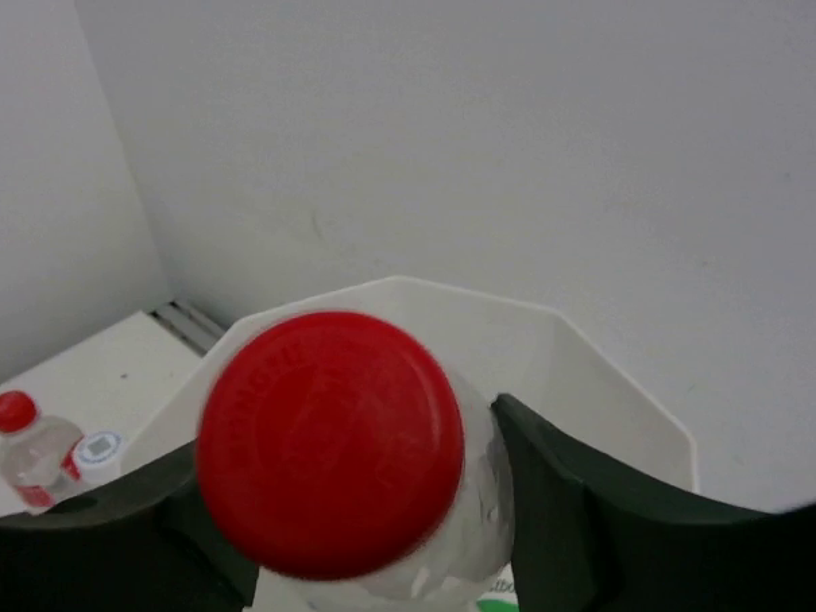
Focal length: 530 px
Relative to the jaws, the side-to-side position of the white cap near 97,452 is 7 inches to the left.
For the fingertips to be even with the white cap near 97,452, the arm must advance 3 inches.
